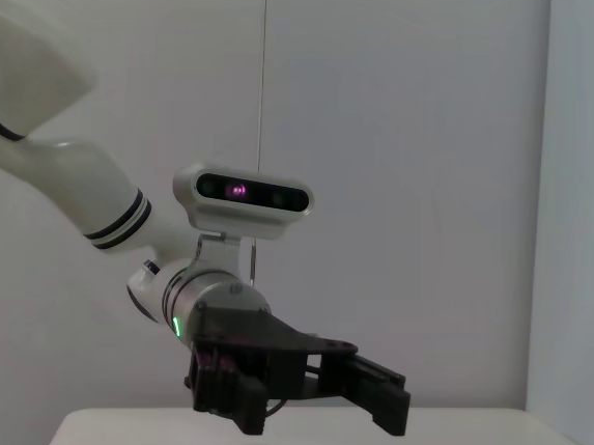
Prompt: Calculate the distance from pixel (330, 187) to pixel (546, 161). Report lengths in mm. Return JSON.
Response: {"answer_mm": 265}

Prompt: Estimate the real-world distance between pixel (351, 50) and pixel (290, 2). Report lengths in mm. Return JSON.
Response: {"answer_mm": 90}

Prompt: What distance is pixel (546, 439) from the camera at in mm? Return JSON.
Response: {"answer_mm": 712}

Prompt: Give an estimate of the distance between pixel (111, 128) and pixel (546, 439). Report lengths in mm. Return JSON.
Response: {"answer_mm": 608}

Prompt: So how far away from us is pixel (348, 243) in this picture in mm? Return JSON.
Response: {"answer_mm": 771}

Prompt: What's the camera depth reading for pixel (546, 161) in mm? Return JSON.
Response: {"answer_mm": 768}

